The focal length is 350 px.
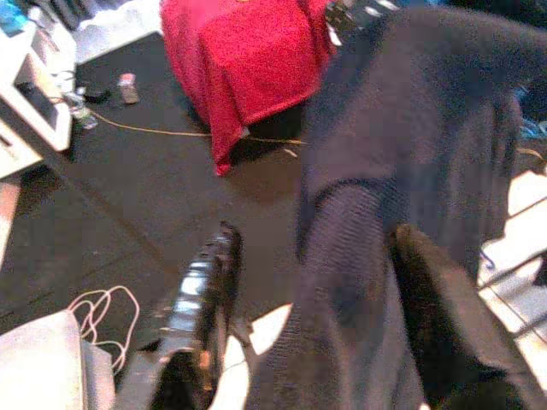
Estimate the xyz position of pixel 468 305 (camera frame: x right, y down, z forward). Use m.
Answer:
(0.039, 0.020, 0.068)

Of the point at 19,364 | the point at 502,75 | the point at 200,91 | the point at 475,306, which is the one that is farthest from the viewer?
the point at 200,91

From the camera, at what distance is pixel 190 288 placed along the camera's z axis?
0.077m

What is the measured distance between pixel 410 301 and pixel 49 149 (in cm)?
44.4

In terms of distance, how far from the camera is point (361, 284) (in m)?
0.086

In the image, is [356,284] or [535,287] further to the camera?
[535,287]

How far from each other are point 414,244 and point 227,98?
3.537 ft

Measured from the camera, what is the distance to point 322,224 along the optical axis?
0.086m

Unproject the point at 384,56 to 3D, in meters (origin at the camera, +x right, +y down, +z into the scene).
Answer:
(0.030, -0.041, 0.094)

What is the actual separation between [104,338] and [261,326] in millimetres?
464

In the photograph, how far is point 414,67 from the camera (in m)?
0.095

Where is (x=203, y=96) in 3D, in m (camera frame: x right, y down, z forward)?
(-0.246, -0.380, 1.182)

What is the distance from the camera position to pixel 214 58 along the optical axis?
103.4 centimetres

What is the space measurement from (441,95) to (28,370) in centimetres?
79.6

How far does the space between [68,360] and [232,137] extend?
789mm

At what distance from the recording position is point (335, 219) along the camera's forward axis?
0.086 m

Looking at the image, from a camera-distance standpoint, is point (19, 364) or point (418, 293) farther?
point (19, 364)

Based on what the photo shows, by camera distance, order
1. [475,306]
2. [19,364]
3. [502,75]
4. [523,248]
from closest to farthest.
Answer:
[475,306]
[502,75]
[19,364]
[523,248]

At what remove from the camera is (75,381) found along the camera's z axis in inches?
23.61

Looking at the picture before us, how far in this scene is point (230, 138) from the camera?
1179mm

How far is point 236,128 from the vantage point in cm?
115.3

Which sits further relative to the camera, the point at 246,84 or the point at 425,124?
the point at 246,84
